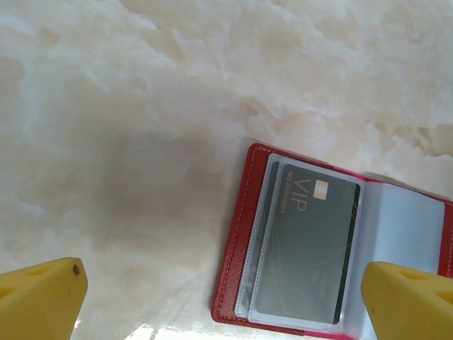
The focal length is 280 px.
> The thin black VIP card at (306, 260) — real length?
8.6 cm
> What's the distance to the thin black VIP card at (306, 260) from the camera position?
16.2 cm
